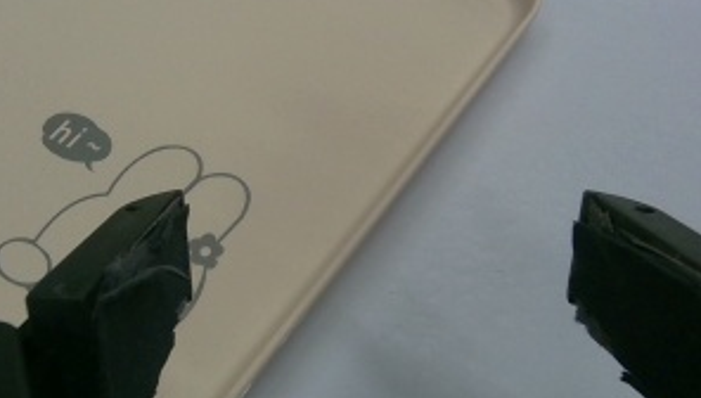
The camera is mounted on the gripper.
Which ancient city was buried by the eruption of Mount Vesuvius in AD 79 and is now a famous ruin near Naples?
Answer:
The city was Pompeii.
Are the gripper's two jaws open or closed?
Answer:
The jaws are open, with a wide gap between them.
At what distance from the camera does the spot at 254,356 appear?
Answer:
0.149m
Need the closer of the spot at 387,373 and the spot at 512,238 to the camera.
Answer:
The spot at 387,373
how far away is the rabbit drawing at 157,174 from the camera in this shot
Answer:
0.183m
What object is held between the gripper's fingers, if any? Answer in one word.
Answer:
Nothing
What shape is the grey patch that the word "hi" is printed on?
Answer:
It is a rounded, oval speech bubble with a small pointed tail.
